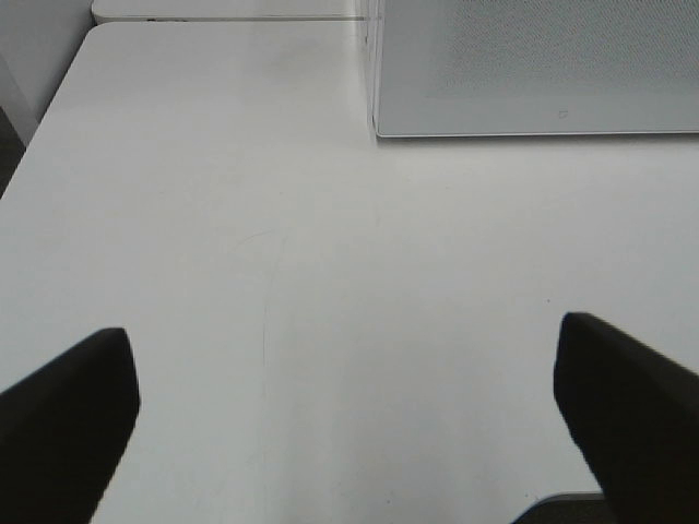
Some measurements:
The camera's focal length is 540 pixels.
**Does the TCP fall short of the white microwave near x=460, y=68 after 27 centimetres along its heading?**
yes

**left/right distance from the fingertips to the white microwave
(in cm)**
right: 10.5 centimetres

